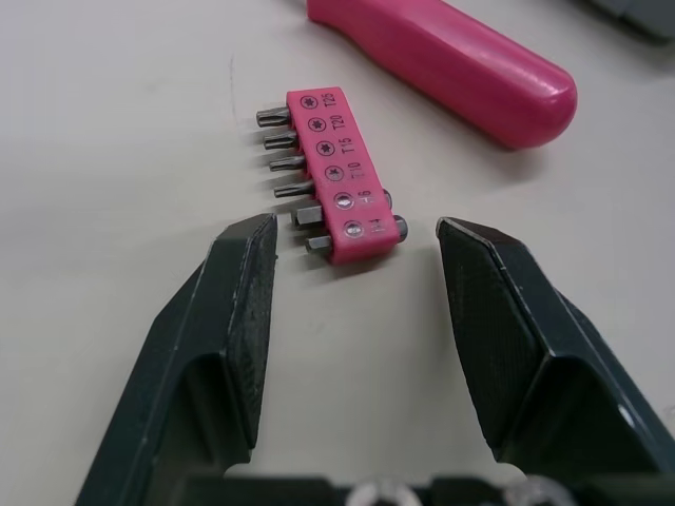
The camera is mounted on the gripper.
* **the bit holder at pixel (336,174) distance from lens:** 10.3 centimeters
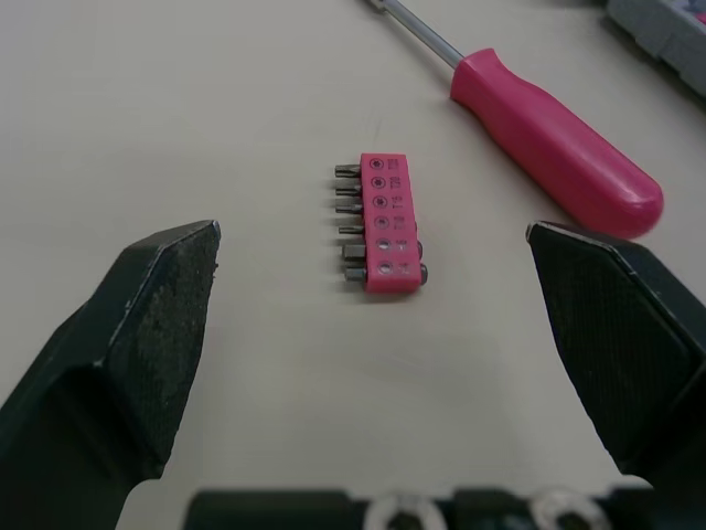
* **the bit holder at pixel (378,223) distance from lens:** 13.5 centimeters
